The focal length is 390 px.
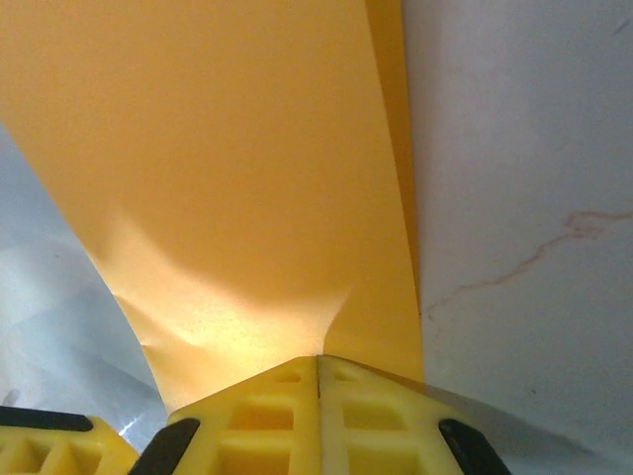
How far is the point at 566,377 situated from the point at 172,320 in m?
0.100

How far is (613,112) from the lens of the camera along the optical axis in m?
0.047

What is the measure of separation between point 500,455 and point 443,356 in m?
0.023

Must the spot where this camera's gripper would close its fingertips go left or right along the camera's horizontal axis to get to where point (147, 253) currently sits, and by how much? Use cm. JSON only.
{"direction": "left", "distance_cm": 4.9}

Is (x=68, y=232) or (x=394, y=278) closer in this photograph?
(x=394, y=278)

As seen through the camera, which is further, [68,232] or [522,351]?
[68,232]

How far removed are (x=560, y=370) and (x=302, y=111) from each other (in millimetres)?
60

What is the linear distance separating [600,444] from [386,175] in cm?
5.6

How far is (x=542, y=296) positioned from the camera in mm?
59

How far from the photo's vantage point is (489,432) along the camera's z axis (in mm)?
73

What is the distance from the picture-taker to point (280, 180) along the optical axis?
7.6 centimetres

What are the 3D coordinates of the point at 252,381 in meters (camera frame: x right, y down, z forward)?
(-0.012, 0.029, 0.077)

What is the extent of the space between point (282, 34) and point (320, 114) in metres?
0.014

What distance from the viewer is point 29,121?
0.121m

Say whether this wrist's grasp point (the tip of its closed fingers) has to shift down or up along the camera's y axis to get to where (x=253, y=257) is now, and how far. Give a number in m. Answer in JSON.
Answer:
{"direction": "up", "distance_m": 0.029}

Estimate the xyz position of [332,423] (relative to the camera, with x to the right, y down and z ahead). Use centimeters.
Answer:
(0.3, 3.0, 6.2)

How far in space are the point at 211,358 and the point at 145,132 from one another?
0.065 meters

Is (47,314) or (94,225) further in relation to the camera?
(47,314)

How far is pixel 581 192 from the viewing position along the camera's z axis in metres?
0.052

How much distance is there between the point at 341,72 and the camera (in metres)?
0.061

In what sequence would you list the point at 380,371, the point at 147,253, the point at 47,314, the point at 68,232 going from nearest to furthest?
1. the point at 380,371
2. the point at 147,253
3. the point at 68,232
4. the point at 47,314

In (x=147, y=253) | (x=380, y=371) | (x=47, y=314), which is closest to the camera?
(x=380, y=371)

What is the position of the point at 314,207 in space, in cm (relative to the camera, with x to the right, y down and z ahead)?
(0.0, -0.6, 7.4)

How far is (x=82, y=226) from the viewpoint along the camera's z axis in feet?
0.417

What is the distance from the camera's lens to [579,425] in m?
0.063

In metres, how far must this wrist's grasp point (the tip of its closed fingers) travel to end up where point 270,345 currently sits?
0.015

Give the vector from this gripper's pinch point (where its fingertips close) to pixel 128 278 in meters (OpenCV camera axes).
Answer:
(-0.060, -0.021, 0.029)
